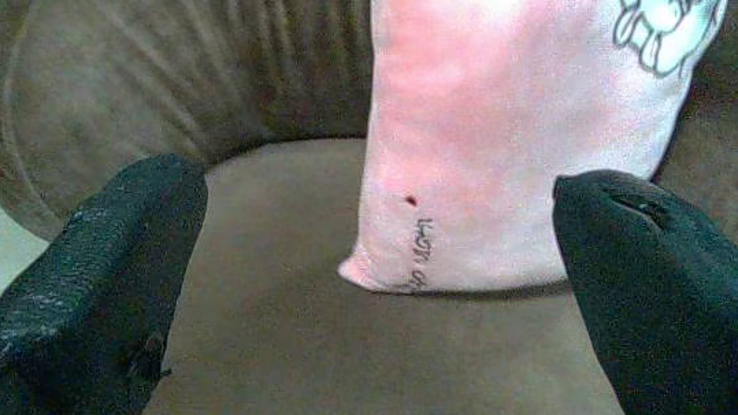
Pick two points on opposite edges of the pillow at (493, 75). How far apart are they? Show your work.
Real size ≈ 22.5 cm
Endpoints: (372, 71), (690, 82)
Apparent size = sqrt((690 - 372)^2 + (82 - 71)^2) = 318 px
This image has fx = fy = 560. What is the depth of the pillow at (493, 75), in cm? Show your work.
Distance from the camera = focal length * real size / apparent size = 560 * 22.5 / 318 = 39.6 cm
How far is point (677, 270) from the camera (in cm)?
6.9
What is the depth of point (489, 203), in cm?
44.4
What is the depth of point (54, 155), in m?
0.601
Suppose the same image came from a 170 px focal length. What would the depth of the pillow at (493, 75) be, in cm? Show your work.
Distance from the camera = focal length * real size / apparent size = 170 * 22.5 / 318 = 12.0 cm
